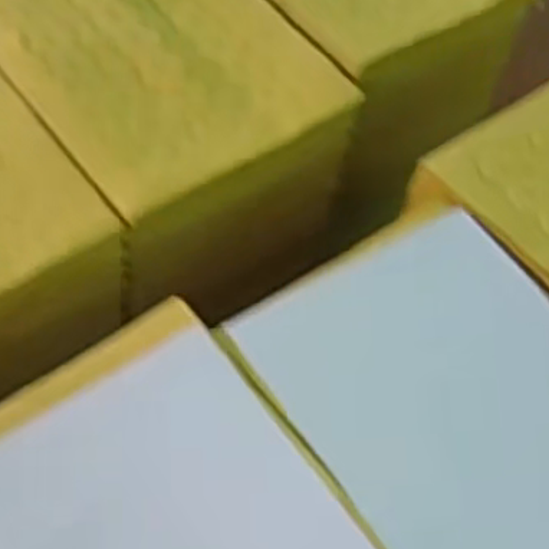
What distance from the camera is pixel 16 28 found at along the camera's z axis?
39.9 cm

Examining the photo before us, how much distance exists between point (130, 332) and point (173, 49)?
15.0cm

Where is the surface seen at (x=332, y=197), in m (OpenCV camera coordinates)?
(0.029, -0.038, 0.446)

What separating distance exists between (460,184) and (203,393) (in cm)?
14.0

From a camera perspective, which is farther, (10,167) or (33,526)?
(10,167)

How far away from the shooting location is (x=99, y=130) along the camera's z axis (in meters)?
0.371

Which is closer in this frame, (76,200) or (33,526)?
(33,526)

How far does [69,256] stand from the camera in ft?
1.130

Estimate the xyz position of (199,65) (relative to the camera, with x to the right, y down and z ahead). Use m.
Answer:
(-0.033, -0.091, 0.400)

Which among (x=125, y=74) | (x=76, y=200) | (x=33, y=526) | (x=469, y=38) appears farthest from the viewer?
(x=469, y=38)

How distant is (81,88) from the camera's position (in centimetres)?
38.3

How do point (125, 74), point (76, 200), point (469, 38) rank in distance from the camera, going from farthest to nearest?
1. point (469, 38)
2. point (125, 74)
3. point (76, 200)

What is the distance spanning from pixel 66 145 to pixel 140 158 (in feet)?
0.097

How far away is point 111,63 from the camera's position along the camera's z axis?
393 millimetres

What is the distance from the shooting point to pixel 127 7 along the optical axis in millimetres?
415

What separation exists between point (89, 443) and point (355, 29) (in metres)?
0.230

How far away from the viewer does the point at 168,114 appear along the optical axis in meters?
0.381

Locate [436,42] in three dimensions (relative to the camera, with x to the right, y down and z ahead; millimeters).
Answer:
(75, -107, 421)

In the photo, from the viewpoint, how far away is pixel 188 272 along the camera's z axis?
410 mm

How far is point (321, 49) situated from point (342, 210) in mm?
83

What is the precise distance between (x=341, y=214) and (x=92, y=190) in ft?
0.473

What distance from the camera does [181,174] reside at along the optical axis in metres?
0.366
